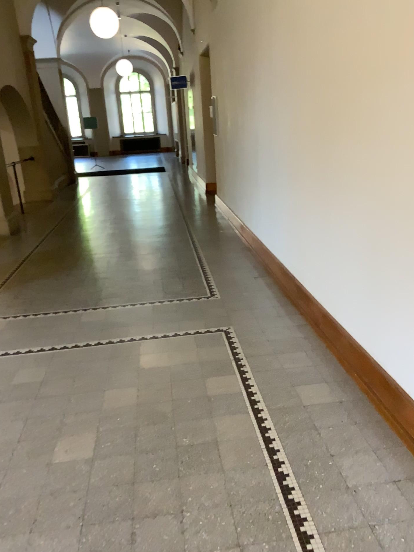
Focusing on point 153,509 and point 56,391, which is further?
point 56,391

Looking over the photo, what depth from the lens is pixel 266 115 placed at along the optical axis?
4.35 meters

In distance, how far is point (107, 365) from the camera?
10.3ft

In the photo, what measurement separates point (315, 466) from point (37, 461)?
4.27ft

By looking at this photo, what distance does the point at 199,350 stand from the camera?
327cm

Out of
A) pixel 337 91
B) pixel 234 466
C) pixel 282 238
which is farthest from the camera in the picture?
pixel 282 238

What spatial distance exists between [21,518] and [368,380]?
1.83m

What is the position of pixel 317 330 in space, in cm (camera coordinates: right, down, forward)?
(79, 39, 336)

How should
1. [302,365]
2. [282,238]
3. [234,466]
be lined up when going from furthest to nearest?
[282,238], [302,365], [234,466]

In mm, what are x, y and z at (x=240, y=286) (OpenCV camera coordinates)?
(318, 100, 4412)

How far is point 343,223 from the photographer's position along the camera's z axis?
2.82 metres

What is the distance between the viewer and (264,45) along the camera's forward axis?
13.8ft

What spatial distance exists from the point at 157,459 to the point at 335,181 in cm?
189

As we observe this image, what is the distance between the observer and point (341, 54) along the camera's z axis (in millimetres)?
2590

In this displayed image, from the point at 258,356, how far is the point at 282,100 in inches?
83.4

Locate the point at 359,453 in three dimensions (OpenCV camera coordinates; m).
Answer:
(0.70, 0.81, 2.17)

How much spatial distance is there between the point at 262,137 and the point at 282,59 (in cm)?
94

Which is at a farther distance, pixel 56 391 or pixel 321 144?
pixel 321 144

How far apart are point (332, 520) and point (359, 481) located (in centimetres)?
25

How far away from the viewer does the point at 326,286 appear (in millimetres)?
3239

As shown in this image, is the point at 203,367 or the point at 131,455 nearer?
the point at 131,455

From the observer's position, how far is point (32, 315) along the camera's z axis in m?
4.06

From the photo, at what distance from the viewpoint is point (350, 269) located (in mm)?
2793
